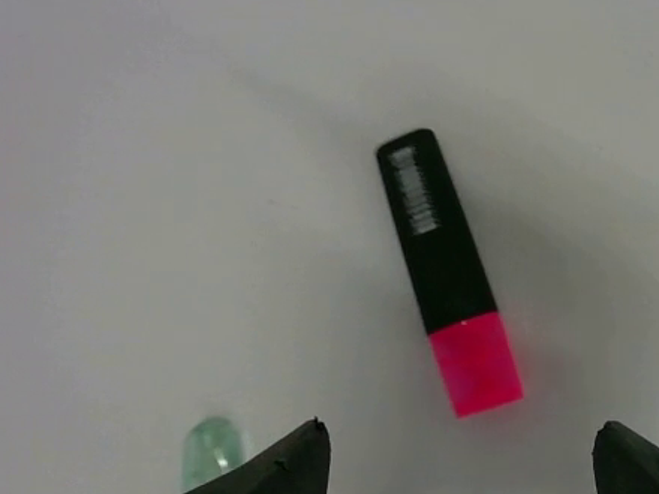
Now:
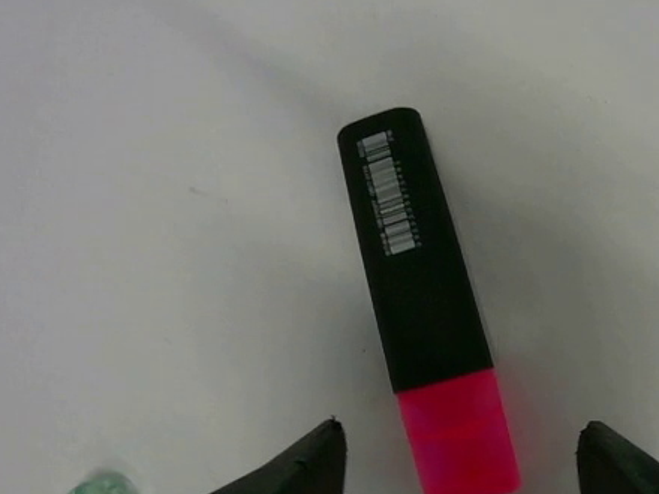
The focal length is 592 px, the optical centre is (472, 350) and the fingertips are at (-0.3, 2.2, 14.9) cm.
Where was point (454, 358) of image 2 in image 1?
[469, 307]
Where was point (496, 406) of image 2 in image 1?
[502, 340]
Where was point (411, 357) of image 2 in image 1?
[437, 307]
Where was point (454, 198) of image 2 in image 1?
[467, 203]
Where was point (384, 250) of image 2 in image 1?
[412, 231]
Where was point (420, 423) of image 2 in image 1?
[446, 354]
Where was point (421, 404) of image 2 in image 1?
[446, 341]
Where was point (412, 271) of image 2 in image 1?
[434, 245]
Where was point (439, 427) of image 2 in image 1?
[460, 356]
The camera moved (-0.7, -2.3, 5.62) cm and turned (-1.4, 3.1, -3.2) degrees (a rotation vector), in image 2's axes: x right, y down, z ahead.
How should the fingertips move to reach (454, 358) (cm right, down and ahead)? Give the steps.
In image 1: (469, 307)
Lens distortion: small
Without the rotation = (469, 307) rotated by (1.4, -3.1, 3.2) degrees = (440, 291)
Shift in y = 291 − 358 = -67 px
Pixels from centre = 291 − 350 = -59 px
Depth = (focal length × move down − pixels from centre × move ahead) / shift = (592 × (-2.3) − (-59) × 5.62) / (-67) = (-1361.6 − (-331.58)) / (-67) = -1030.02 / (-67) = 15.4 cm
Right of the camera = (x − centre x) × depth / focal length = (454 − 472) × 15.4 / 592 = -0.5 cm
Down from the camera = (y − centre y) × depth / focal length = (358 − 350) × 15.4 / 592 = 0.2 cm
Offset = (right, down, depth) − fingertips = (-0.5, 0.2, 15.4) − (-0.3, 2.2, 14.9) = (-0.2, -2.0, 0.5) cm
Between the fingers? no
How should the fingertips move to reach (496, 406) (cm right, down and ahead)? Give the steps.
In image 1: (502, 340)
Lens distortion: small
Without the rotation = (502, 340) rotated by (1.4, -3.1, 3.2) degrees = (471, 326)
Shift in y = 326 − 406 = -80 px
Pixels from centre = 326 − 350 = -24 px
Depth = (focal length × move down − pixels from centre × move ahead) / shift = (592 × (-2.3) − (-24) × 5.62) / (-80) = (-1361.6 − (-134.88)) / (-80) = -1226.72 / (-80) = 15.3 cm
Right of the camera = (x − centre x) × depth / focal length = (496 − 472) × 15.3 / 592 = 0.6 cm
Down from the camera = (y − centre y) × depth / focal length = (406 − 350) × 15.3 / 592 = 1.4 cm
Offset = (right, down, depth) − fingertips = (0.6, 1.4, 15.3) − (-0.3, 2.2, 14.9) = (0.9, -0.8, 0.4) cm
Between the fingers? maybe
